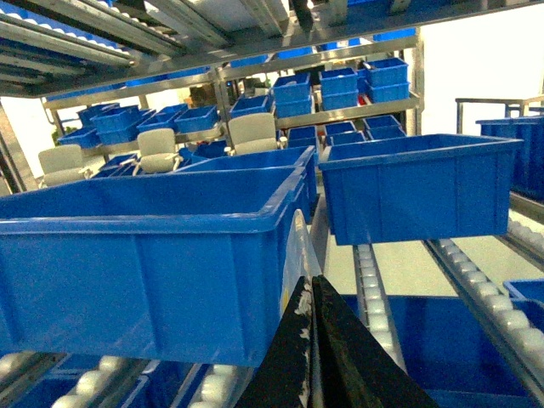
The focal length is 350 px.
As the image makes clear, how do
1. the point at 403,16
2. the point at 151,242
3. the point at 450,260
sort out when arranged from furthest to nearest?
the point at 403,16 > the point at 450,260 > the point at 151,242

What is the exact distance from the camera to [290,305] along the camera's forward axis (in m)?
0.082

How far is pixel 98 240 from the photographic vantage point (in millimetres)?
349

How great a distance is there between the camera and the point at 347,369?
69 mm

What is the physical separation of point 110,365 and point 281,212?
300 mm

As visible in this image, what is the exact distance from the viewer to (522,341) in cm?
36.6

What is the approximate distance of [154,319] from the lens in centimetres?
36.7

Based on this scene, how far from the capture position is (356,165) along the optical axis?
2.062 ft

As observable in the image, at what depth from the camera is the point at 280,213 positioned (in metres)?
0.334

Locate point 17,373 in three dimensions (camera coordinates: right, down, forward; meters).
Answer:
(-0.343, 0.214, 0.449)

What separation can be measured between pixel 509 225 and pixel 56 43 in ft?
3.443

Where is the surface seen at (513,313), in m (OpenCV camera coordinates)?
(0.281, 0.122, 0.406)

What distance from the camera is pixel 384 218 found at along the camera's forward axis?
662 millimetres

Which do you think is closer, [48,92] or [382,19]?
[382,19]

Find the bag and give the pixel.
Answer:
(295, 246)

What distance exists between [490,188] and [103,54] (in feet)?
3.222

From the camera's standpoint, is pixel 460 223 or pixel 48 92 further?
pixel 48 92

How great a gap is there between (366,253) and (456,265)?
0.150m
